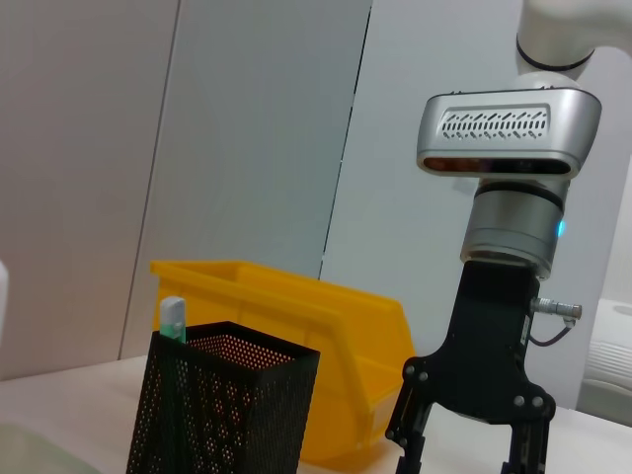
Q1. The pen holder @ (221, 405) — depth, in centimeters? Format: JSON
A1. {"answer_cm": 31.1}

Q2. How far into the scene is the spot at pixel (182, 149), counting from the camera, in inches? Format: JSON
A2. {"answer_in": 25.6}

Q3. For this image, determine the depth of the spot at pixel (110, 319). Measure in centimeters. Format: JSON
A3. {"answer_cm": 60.9}

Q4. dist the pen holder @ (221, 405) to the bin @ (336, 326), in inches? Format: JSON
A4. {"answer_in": 5.8}

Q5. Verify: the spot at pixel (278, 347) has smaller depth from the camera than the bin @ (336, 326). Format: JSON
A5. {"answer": true}

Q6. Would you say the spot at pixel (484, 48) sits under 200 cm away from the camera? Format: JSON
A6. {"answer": true}

